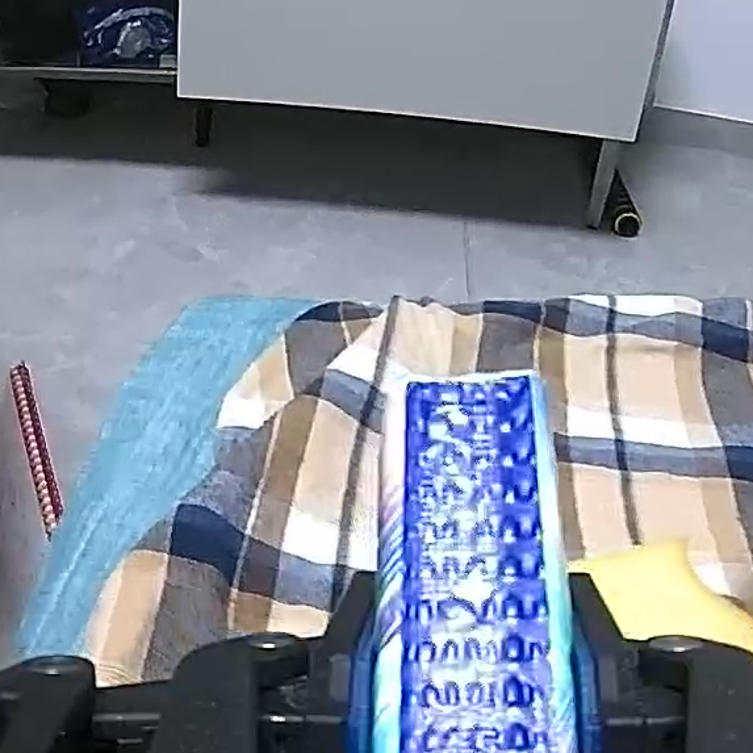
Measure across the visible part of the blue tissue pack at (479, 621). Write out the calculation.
Real span ≈ 2.4 cm
Edges: (379, 625), (571, 618)
Span in pixels = √((571 - 379)² + (625 - 618)²) = 192 px
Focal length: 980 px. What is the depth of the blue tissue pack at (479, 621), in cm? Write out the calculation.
Depth = focal length × real span / span in pixels = 980 × 2.4 / 192 = 12.2 cm
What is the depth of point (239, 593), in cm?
33.1
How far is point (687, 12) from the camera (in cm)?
162.7
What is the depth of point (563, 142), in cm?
169.6
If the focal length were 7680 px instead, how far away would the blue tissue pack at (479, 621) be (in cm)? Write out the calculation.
Depth = focal length × real span / span in pixels = 7680 × 2.4 / 192 = 96.0 cm
